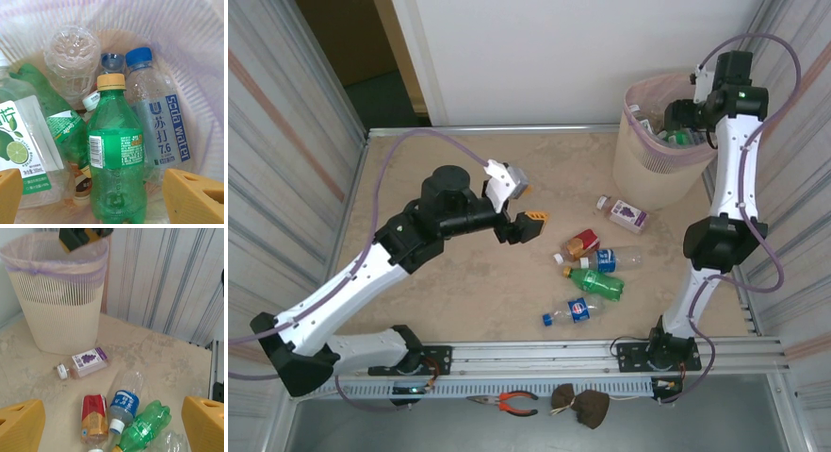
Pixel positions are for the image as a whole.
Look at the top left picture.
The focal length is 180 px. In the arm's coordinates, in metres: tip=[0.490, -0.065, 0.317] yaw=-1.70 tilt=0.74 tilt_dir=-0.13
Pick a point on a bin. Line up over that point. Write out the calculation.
Bin: pixel (208, 42)
Where the gripper would land: (93, 169)
Error right in the picture ≈ 0.096 m
Error up in the picture ≈ 0.104 m
Picture right, in the arm's axes = (cos(yaw), sin(yaw)) = (cos(-1.70), sin(-1.70)) = (-0.129, -0.992)
Picture up, in the arm's axes = (-sin(yaw), cos(yaw)) = (0.992, -0.129)
Move = error right × picture right + error up × picture up = 0.096 × (-0.129, -0.992) + 0.104 × (0.992, -0.129) = (0.091, -0.109) m
Target = tip + move = (0.490, -0.065) + (0.091, -0.109) = (0.581, -0.174) m
Length of the move = √(0.091² + (-0.109)²) = 0.142 m
Already lined up (within 0.02 m)? 0.142 ≥ 0.02, so no
